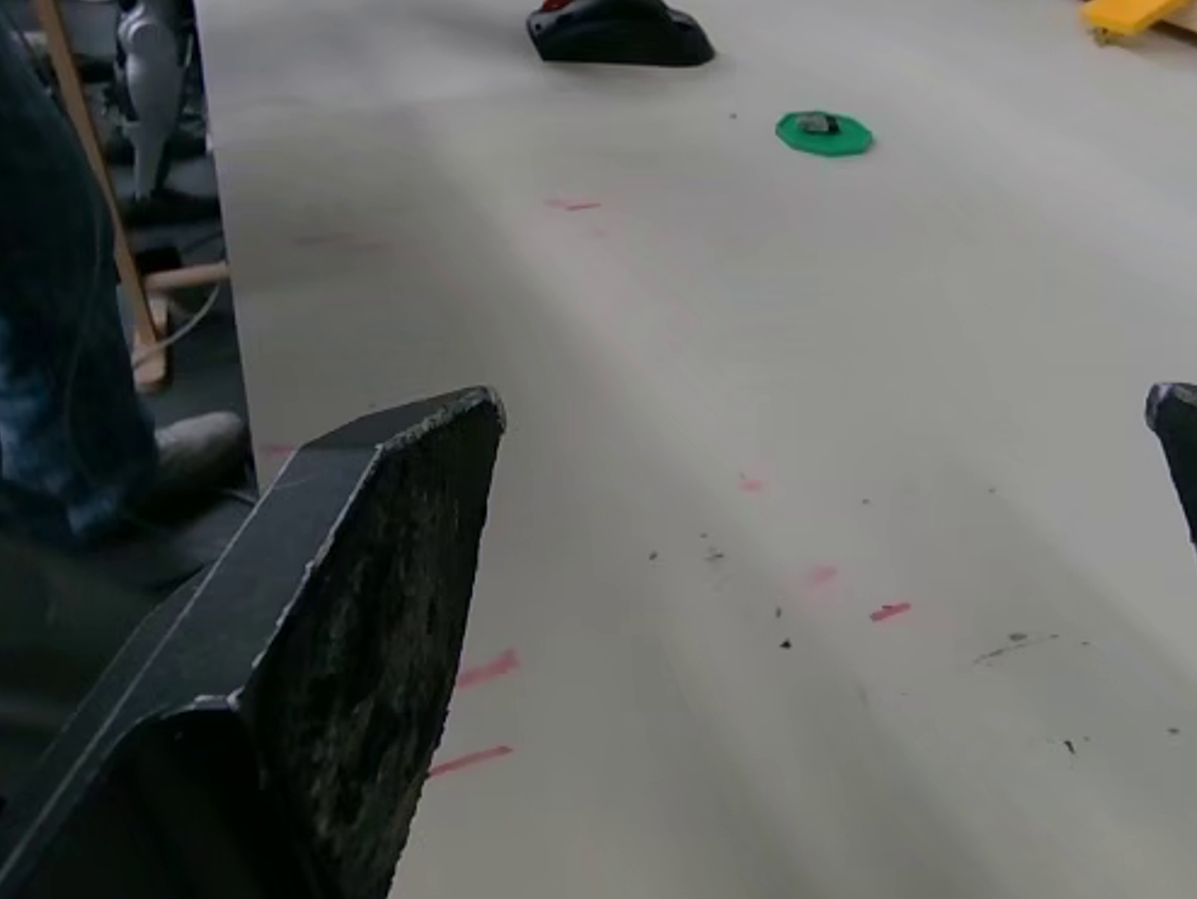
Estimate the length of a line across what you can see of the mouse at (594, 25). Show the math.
Real size ≈ 9.6 cm
Opposite edges: (529, 22), (701, 30)
Size in pixels = √((701 - 529)² + (30 - 22)²) = 172 px
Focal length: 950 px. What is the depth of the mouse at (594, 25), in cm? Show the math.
Depth = focal length × real size / size in pixels = 950 × 9.6 / 172 = 53.0 cm
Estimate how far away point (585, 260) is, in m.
0.357
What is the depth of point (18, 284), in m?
0.986
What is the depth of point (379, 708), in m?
0.070
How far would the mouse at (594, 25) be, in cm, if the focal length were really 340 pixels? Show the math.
Depth = focal length × real size / size in pixels = 340 × 9.6 / 172 = 19.0 cm
